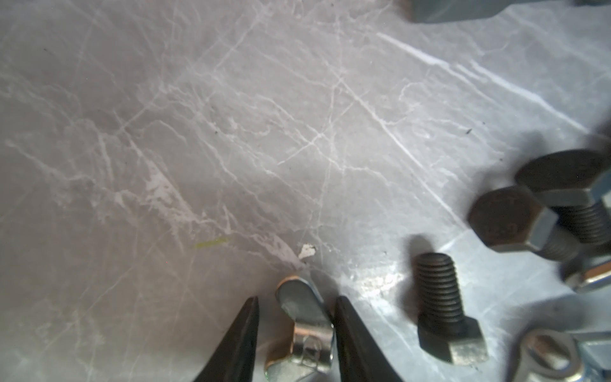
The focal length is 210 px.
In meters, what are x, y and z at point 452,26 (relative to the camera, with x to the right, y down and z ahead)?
(0.064, -0.062, 0.088)

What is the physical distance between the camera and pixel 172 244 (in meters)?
0.096

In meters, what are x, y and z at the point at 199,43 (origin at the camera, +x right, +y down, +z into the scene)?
(-0.041, -0.056, 0.090)

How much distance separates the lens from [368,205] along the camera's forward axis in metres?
0.094

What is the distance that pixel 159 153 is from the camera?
0.306 ft

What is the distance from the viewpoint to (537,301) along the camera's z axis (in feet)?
0.317

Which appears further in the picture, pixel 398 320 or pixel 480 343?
pixel 398 320

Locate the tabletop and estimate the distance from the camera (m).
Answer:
(231, 132), 0.092 m

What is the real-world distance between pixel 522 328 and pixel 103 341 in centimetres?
19.3

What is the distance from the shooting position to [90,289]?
3.86 inches

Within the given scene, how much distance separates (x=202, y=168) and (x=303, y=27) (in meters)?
0.070

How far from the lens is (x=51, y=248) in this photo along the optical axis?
3.81 inches

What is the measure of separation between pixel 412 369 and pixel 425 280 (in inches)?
1.81

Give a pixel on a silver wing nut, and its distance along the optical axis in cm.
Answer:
[304, 327], 8.5 cm

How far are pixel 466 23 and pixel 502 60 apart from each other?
21mm

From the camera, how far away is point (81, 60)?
9.1 centimetres

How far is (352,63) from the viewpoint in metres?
0.090
